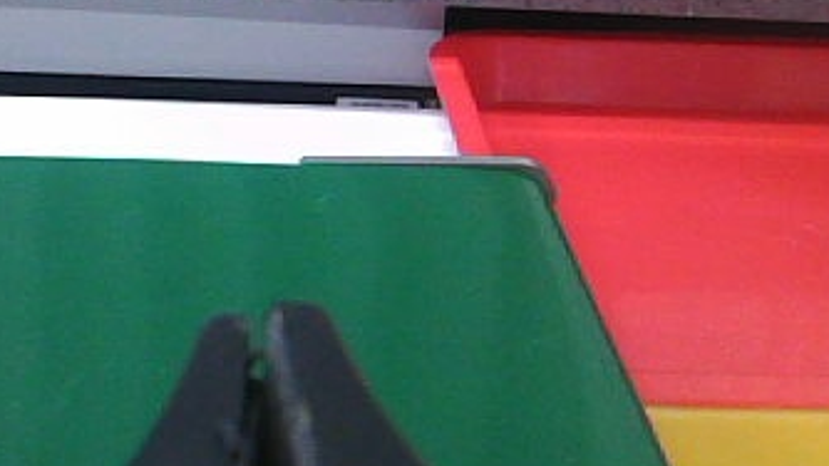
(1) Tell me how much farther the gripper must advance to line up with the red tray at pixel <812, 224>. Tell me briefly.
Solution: About 33.8 centimeters, forward only.
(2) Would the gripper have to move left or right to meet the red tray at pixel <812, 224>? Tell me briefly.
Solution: I'm going with right.
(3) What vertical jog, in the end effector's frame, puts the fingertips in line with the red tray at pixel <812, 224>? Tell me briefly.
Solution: You'd move 15.6 centimeters down.
